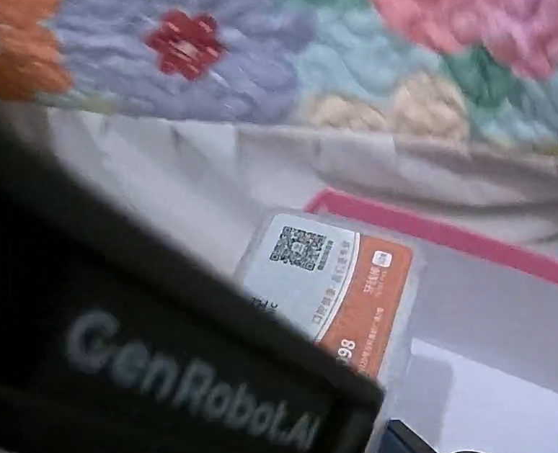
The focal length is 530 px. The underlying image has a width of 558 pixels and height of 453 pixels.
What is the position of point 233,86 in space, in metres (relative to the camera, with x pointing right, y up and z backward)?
(-0.027, 0.086, -0.322)

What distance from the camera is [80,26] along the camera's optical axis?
30.9 cm

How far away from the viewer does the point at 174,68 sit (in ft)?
1.053

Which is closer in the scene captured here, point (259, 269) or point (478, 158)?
point (259, 269)

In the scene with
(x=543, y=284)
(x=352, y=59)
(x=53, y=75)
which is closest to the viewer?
(x=543, y=284)

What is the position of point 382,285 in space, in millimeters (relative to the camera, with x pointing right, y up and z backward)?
(30, -17, -152)

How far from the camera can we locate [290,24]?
29.7 centimetres

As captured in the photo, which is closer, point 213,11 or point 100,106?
point 213,11

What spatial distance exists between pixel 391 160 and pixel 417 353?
117 mm

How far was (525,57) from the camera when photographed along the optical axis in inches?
9.05

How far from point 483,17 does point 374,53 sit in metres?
0.070

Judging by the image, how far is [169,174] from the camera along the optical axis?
1.201 feet

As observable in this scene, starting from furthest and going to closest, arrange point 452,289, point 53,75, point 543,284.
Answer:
point 53,75 > point 452,289 > point 543,284

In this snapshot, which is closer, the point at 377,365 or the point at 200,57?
the point at 377,365

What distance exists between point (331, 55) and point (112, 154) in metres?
0.169

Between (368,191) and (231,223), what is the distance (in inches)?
3.78

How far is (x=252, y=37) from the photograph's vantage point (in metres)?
0.304

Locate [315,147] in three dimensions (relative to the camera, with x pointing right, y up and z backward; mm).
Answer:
(22, 49, -330)

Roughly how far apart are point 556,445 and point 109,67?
13.83 inches

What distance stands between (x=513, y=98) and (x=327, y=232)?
157 millimetres

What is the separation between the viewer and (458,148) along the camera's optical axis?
295mm

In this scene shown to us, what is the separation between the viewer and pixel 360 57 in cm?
29.7

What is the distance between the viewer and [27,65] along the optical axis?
33.8 cm
